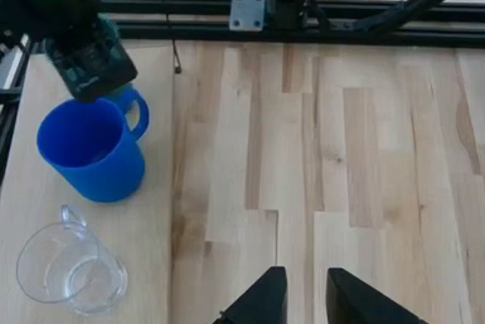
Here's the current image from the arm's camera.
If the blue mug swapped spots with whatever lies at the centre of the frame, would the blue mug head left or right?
right
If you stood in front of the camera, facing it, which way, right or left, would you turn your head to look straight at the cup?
right
